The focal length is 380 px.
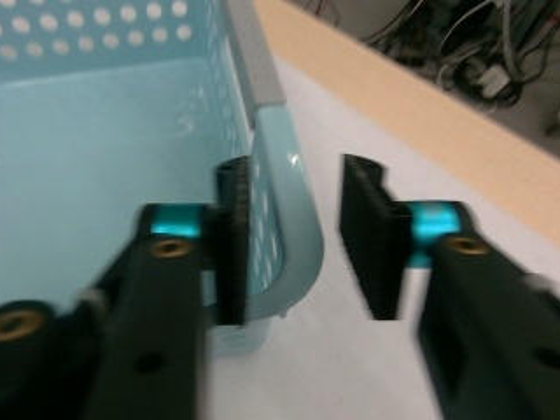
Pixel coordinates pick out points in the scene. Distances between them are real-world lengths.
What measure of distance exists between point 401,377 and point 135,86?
224 mm

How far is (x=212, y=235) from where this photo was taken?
0.080 m

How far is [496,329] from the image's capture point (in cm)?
5.5

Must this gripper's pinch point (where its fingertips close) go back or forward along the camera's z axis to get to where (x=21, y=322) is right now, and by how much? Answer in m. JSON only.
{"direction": "back", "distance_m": 0.059}

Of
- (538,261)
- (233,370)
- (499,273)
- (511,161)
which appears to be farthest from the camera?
(511,161)

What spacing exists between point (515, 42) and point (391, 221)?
1.527 m

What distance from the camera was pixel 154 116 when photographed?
0.757ft

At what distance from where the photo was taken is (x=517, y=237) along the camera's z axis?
19.8cm

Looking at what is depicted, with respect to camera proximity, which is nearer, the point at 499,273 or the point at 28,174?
the point at 499,273

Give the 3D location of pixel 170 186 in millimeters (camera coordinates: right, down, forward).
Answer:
(-60, -13, 205)

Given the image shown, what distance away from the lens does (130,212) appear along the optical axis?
0.195 metres

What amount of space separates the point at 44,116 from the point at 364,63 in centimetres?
22.2

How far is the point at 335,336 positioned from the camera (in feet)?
0.549

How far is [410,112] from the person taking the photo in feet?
0.845

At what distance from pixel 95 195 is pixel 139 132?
48 mm

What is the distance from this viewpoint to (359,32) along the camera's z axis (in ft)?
4.396

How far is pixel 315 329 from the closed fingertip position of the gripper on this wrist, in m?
0.073

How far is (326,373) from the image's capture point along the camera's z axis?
0.159 m

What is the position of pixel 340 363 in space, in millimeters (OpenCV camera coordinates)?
(25, 65, 162)

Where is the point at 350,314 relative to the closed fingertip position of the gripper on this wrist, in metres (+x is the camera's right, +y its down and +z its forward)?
(0.027, 0.041, 0.060)

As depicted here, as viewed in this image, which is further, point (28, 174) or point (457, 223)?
point (28, 174)

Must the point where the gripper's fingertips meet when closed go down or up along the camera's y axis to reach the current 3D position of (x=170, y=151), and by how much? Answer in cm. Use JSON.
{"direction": "up", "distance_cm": 4.0}

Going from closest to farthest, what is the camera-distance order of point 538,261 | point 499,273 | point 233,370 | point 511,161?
1. point 499,273
2. point 233,370
3. point 538,261
4. point 511,161

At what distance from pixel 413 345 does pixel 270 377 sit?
0.209 ft

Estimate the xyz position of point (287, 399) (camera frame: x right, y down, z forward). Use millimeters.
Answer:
(3, 76, 153)

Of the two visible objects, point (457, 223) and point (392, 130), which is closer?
point (457, 223)

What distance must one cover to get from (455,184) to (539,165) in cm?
7.3
